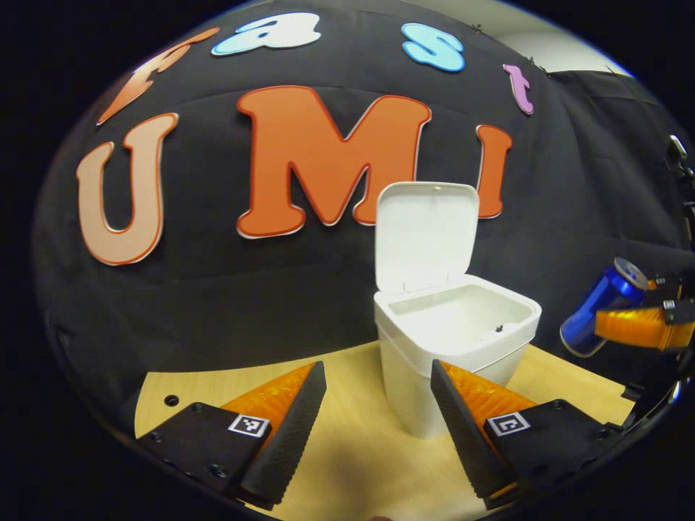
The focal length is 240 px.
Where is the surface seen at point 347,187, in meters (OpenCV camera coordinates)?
(-0.003, -0.144, 0.387)

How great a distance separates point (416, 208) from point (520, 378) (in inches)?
19.00

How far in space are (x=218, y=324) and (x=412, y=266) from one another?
38.4 centimetres

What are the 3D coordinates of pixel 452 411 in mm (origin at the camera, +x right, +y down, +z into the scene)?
(51, 89, 87)

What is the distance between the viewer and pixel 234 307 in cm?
39.1

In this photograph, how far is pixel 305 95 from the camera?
283 millimetres

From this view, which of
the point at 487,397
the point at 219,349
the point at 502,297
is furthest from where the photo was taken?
the point at 219,349

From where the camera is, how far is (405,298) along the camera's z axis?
0.349 m

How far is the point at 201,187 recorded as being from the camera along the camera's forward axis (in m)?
0.296

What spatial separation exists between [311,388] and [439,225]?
0.334 metres

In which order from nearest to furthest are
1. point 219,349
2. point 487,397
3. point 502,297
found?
1. point 487,397
2. point 502,297
3. point 219,349

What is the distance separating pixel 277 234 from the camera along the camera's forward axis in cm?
37.4

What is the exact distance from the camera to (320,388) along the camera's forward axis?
133mm

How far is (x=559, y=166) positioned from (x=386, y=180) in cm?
72.0

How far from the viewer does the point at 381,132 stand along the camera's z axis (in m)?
0.362

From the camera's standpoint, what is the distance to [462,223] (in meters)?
0.367

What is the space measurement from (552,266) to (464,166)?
556 mm

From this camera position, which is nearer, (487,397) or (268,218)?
(487,397)

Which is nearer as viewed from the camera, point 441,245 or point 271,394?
point 271,394

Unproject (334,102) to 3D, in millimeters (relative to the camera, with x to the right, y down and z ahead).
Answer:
(-33, -306, 310)

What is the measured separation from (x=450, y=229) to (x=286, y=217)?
10.99 inches

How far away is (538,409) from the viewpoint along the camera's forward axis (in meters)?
0.051
